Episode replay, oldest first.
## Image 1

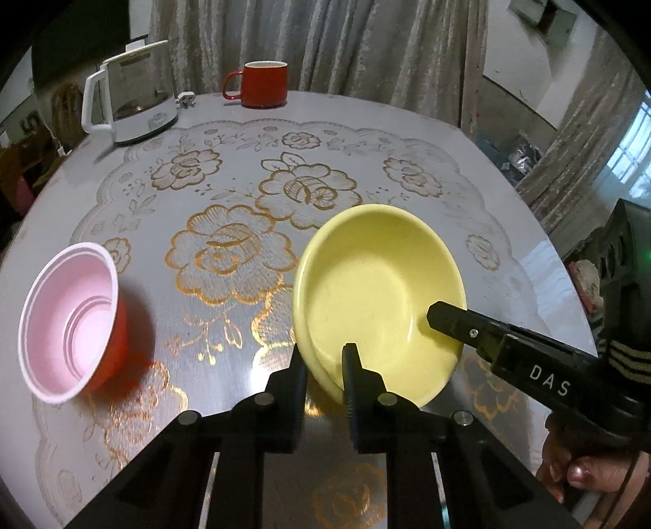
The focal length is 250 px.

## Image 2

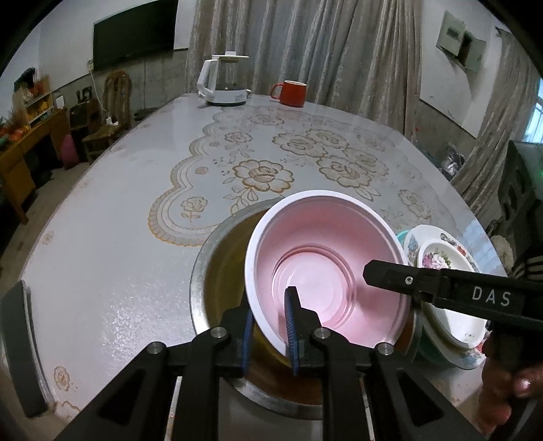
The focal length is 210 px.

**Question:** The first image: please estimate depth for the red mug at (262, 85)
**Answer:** Approximately 12.8 in

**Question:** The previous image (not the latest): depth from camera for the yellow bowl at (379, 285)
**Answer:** Approximately 6.7 in

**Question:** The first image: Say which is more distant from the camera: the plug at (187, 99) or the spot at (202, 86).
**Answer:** The spot at (202, 86)

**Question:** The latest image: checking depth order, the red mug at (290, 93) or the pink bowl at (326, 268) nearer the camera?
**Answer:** The pink bowl

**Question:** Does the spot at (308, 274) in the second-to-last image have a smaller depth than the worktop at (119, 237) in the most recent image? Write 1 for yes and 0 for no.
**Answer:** 1

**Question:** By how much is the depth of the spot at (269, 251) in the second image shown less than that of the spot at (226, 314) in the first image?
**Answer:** 1.3 in

